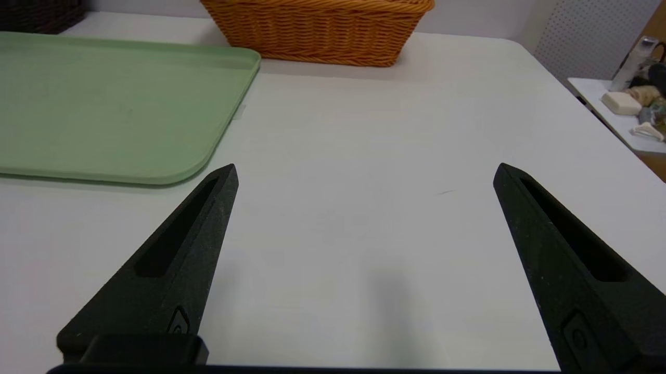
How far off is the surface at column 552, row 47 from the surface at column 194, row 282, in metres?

Somewhere around 1.476 meters.

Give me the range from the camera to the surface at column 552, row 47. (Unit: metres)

Depth: 1.195 meters.

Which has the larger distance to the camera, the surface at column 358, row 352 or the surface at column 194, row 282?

That's the surface at column 358, row 352.

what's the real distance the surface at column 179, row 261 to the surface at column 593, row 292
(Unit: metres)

Just about 0.089 meters.

